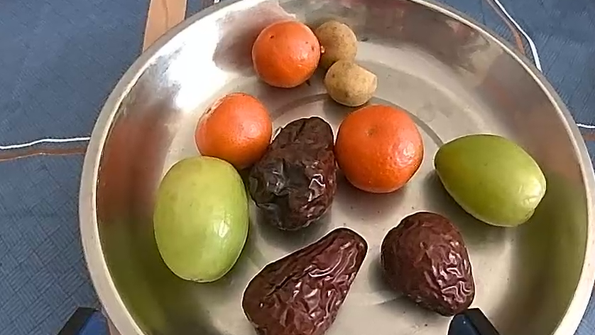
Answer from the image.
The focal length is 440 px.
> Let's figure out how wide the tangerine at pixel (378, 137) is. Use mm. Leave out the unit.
38
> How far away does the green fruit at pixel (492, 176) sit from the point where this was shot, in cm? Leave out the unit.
16.8
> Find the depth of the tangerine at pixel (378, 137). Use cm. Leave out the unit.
17.7
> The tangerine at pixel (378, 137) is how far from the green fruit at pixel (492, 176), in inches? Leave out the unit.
2.1
